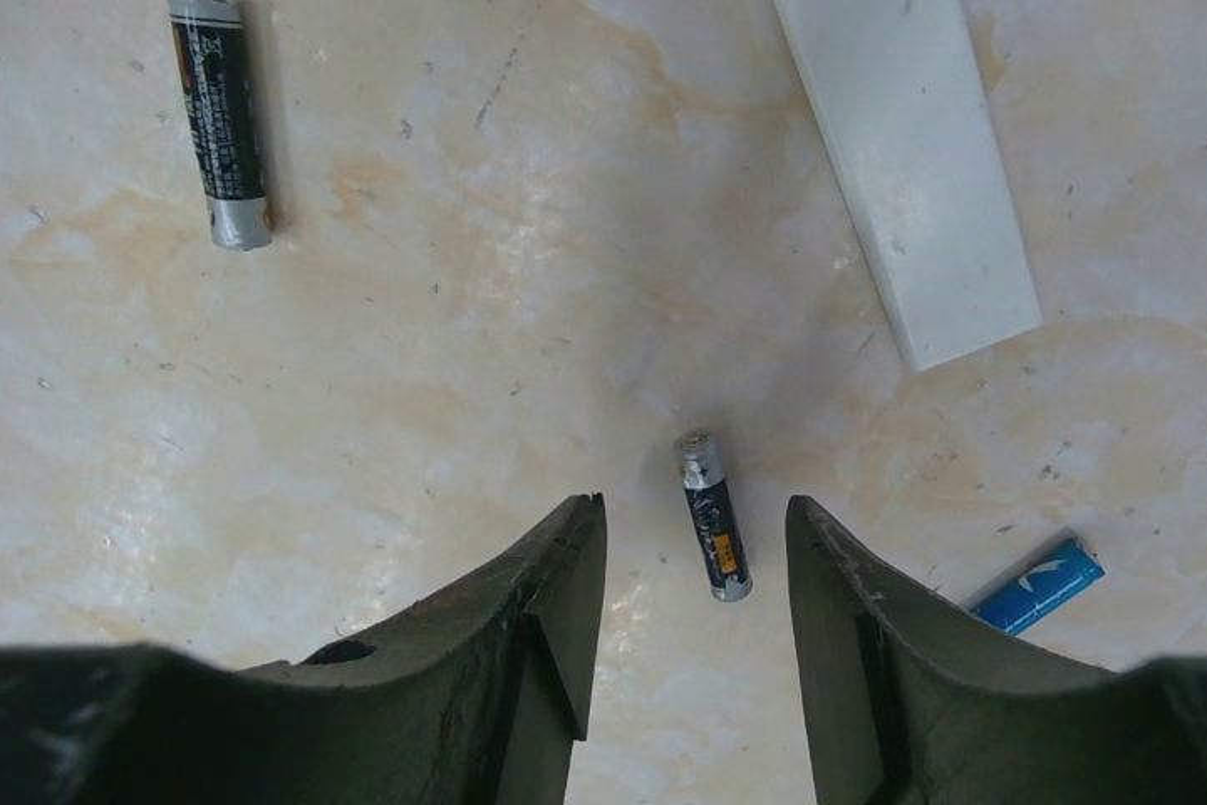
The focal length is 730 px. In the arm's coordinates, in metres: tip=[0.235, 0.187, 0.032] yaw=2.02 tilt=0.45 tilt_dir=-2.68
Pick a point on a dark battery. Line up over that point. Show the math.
Dark battery: at (714, 517)
Where the gripper would land: (691, 481)
Offset right in the image ≈ 0.006 m
Offset up in the image ≈ -0.009 m
Image right, in the arm's axes = (cos(yaw), sin(yaw)) = (cos(2.02), sin(2.02)) = (-0.434, 0.901)
Image up, in the arm's axes = (-sin(yaw), cos(yaw)) = (-0.901, -0.434)
Move = offset right · image right + offset up · image up = 0.006 · (-0.434, 0.901) + (-0.009) · (-0.901, -0.434) = (0.006, 0.009) m
New position = tip + move = (0.235, 0.187) + (0.006, 0.009) = (0.241, 0.196) m
Length of the move = √(0.006² + 0.009²) = 0.011 m
Lined up already (within 0.02 m)? 0.011 < 0.02, so yes
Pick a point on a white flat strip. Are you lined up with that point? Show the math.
White flat strip: at (912, 168)
Where the gripper would land: (691, 481)
Offset right in the image ≈ 0.041 m
Offset up in the image ≈ 0.066 m
Image right, in the arm's axes = (cos(yaw), sin(yaw)) = (cos(2.02), sin(2.02)) = (-0.434, 0.901)
Image up, in the arm's axes = (-sin(yaw), cos(yaw)) = (-0.901, -0.434)
Move = offset right · image right + offset up · image up = 0.041 · (-0.434, 0.901) + 0.066 · (-0.901, -0.434) = (-0.077, 0.008) m
New position = tip + move = (0.235, 0.187) + (-0.077, 0.008) = (0.158, 0.195) m
Length of the move = √((-0.077)² + 0.008²) = 0.077 m
Lined up (within 0.02 m)? 0.077 ≥ 0.02, so no
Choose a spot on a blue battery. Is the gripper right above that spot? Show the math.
Blue battery: at (1038, 587)
Where the gripper would land: (691, 481)
Offset right in the image ≈ 0.084 m
Offset up in the image ≈ -0.031 m
Image right, in the arm's axes = (cos(yaw), sin(yaw)) = (cos(2.02), sin(2.02)) = (-0.434, 0.901)
Image up, in the arm's axes = (-sin(yaw), cos(yaw)) = (-0.901, -0.434)
Move = offset right · image right + offset up · image up = 0.084 · (-0.434, 0.901) + (-0.031) · (-0.901, -0.434) = (-0.009, 0.089) m
New position = tip + move = (0.235, 0.187) + (-0.009, 0.089) = (0.226, 0.276) m
Length of the move = √((-0.009)² + 0.089²) = 0.089 m
Lined up (within 0.02 m)? 0.089 ≥ 0.02, so no
